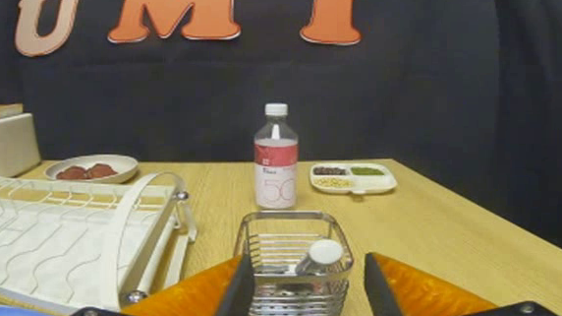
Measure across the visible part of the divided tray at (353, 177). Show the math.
Physical span: about 16.2 cm
Edge pixels: (309, 178), (395, 178)
Span in pixels = 395 - 309 = 86 px
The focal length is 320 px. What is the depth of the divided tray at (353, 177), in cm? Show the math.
Distance = focal length * physical span / span in pixels = 320 * 16.2 / 86 = 60.3 cm
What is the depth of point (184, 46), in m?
0.673
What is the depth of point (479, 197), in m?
0.887
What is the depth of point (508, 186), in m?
0.781
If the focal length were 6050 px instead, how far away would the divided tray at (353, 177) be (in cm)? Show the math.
Distance = focal length * physical span / span in pixels = 6050 * 16.2 / 86 = 1139.7 cm
